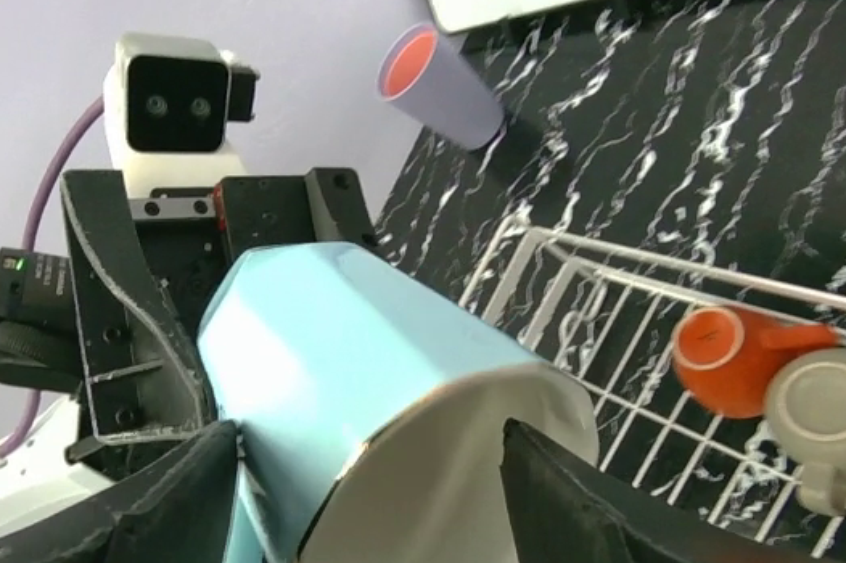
Prompt: Between the orange-red mug and the image centre, which has the smaller pixel x-coordinate, the centre or the object?
Response: The centre

Prompt: With x increasing rightward, is the step dx from the dish rack at [595, 304] to the image centre positive?
Response: No

Prompt: If a vertical line through the gripper splits the frame and I delete the piece holding the orange-red mug, is it the right or left piece that gets deleted?
Response: Right

